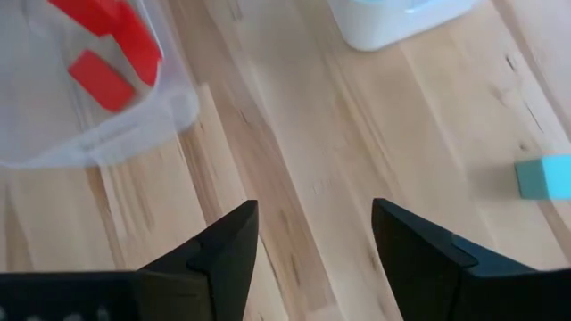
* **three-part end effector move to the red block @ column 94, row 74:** 21 cm left / 4 cm up / 20 cm forward
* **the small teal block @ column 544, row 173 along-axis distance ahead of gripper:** 9 cm
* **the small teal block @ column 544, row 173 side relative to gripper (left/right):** Right
